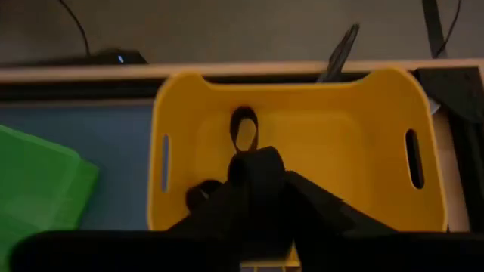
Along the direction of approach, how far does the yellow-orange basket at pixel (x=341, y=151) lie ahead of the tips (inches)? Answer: 5.2 inches more.
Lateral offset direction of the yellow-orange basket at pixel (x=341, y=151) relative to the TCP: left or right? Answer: Right, as far as I can tell.
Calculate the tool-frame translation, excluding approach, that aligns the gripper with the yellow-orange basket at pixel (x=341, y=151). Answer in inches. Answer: Move the gripper 3.5 inches to the right and 1.8 inches down.
